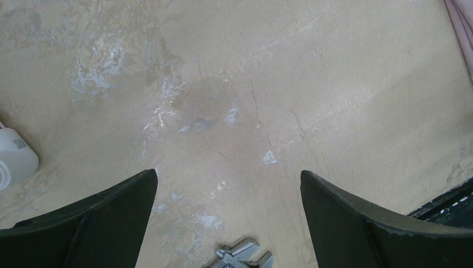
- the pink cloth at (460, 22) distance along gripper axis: 8.2 inches
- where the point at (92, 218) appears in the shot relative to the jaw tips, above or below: below
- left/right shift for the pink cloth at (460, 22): 10.6 inches right
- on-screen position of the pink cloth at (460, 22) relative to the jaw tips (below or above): above
